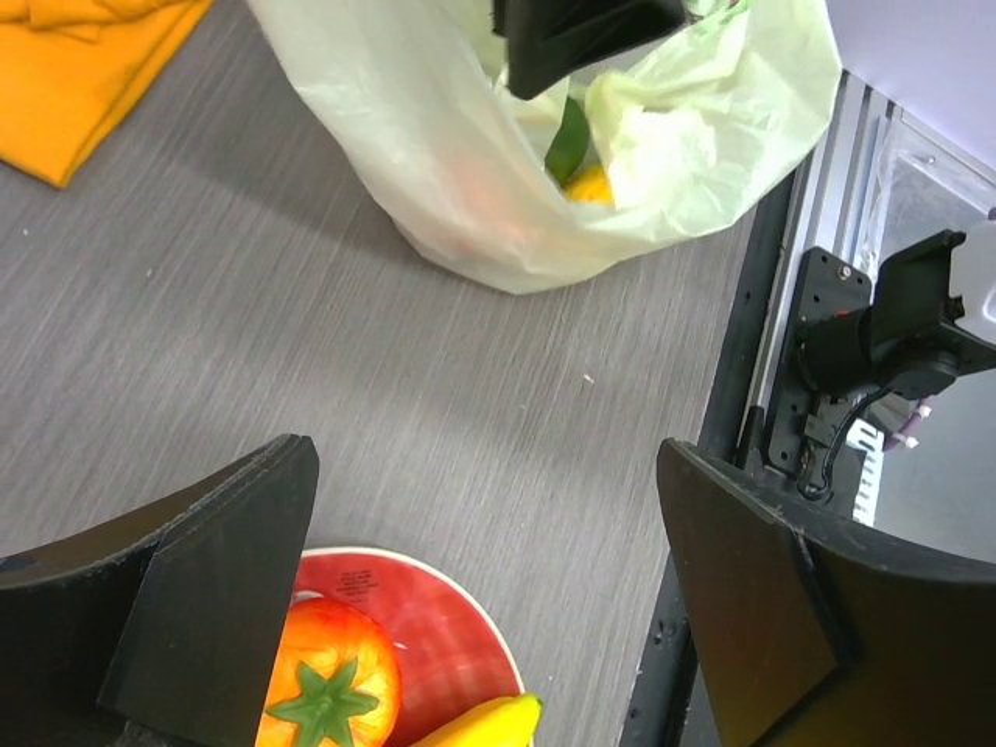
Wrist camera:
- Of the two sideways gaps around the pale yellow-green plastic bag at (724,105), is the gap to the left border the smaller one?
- no
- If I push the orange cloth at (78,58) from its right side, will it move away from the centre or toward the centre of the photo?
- away from the centre
